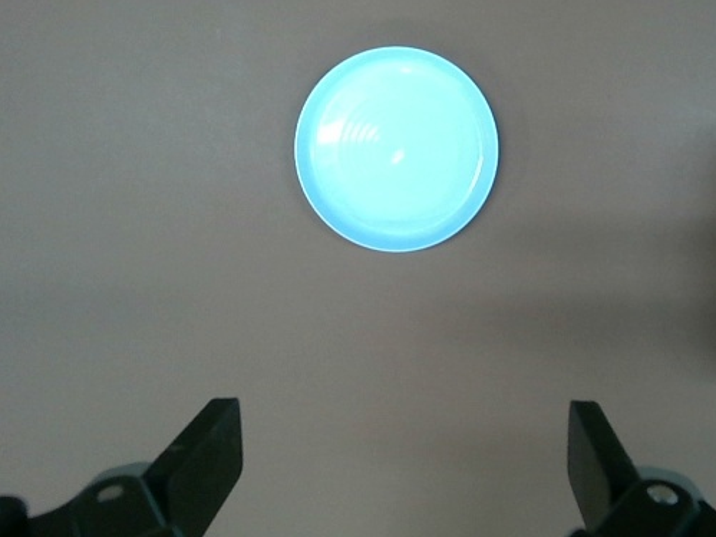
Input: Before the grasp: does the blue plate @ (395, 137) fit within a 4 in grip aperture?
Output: No.
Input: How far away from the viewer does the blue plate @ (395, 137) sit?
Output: 0.515 m.
